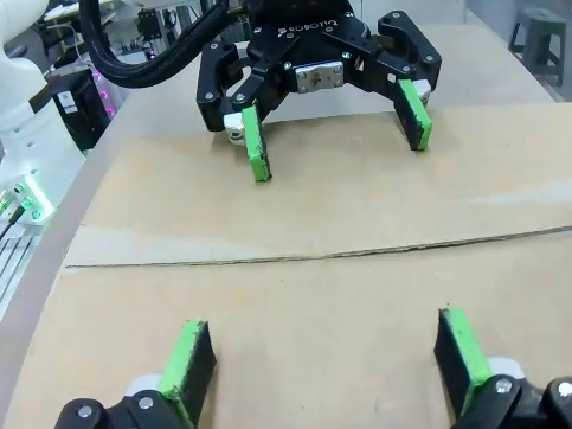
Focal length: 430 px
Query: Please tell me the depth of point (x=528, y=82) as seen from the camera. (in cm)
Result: 44
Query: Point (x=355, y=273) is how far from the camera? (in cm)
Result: 17
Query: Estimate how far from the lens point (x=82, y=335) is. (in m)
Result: 0.17
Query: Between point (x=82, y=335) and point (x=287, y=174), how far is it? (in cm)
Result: 13
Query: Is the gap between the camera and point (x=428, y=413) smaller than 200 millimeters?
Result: yes
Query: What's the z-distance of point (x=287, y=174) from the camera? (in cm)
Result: 23
